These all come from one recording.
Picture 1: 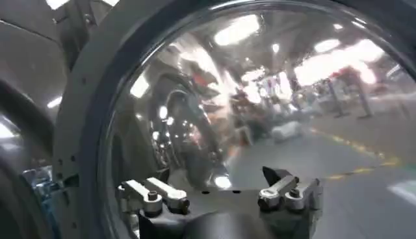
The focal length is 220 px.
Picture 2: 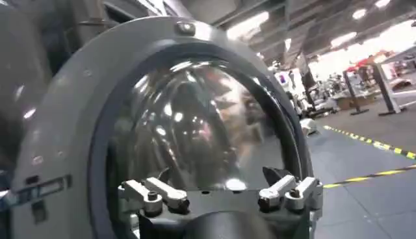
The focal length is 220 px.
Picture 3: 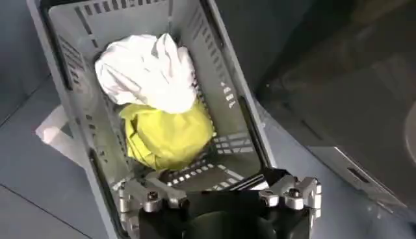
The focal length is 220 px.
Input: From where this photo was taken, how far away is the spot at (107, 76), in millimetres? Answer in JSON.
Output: {"value_mm": 424}
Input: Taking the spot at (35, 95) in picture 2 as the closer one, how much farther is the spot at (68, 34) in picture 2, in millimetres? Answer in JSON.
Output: {"value_mm": 95}
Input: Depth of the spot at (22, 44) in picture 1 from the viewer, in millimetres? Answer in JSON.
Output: {"value_mm": 326}
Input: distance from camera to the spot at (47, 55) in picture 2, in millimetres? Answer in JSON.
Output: {"value_mm": 314}
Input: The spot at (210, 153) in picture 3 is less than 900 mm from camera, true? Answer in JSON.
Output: {"value": true}
